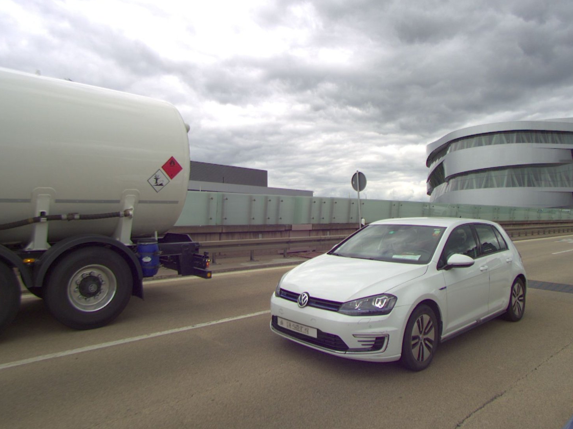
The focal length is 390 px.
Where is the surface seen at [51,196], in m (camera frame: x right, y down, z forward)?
(-2.98, -0.22, 4.90)

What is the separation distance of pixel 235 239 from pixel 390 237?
5725 mm

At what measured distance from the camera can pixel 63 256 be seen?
191 inches

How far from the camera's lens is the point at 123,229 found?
5.99 metres

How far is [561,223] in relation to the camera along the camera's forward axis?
102 ft

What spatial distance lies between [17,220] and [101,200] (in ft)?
3.29

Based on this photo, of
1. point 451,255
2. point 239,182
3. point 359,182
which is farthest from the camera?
point 239,182

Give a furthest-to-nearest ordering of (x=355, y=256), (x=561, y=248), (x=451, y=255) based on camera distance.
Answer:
(x=561, y=248) → (x=355, y=256) → (x=451, y=255)

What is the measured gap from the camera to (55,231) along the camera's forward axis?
5324 mm

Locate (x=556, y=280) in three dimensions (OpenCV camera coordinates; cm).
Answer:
(594, 139, 867)

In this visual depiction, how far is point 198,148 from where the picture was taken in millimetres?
6182

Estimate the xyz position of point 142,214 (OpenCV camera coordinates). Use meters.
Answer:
(-2.12, 0.00, 5.71)

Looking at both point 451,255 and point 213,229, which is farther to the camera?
point 213,229

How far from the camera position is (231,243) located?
10982 mm

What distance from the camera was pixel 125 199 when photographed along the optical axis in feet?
18.1

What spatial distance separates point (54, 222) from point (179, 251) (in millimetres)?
1801

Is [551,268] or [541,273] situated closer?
[541,273]

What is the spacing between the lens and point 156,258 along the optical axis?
579 centimetres

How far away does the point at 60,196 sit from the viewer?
4.97 m

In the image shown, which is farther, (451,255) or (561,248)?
(561,248)

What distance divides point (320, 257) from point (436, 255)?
1.37 meters

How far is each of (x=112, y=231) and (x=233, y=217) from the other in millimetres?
6675

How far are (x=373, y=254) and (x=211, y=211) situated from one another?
8060 mm
